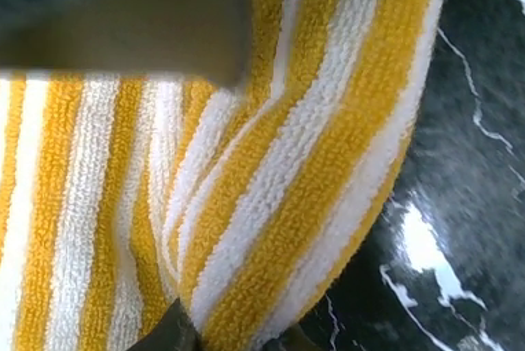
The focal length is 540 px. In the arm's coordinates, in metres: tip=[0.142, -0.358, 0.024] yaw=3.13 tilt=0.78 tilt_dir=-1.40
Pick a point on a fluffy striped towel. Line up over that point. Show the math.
Fluffy striped towel: pixel (15, 225)
Spot straight below the gripper: (245, 298)
Error right in the image ≈ -0.057 m
Error up in the image ≈ 0.023 m
Image right, in the arm's axes = (cos(yaw), sin(yaw)) = (cos(3.13), sin(3.13)) = (-1.000, 0.012)
Image up, in the arm's axes = (-sin(yaw), cos(yaw)) = (-0.012, -1.000)
Move = error right × image right + error up × image up = -0.057 × (-1.000, 0.012) + 0.023 × (-0.012, -1.000) = (0.057, -0.024) m
New position = tip + move = (0.142, -0.358) + (0.057, -0.024) = (0.199, -0.382) m
Distance to move = √(0.057² + (-0.024)²) = 0.062 m
Lined up before moving (within 0.02 m)? 0.062 ≥ 0.02, so no
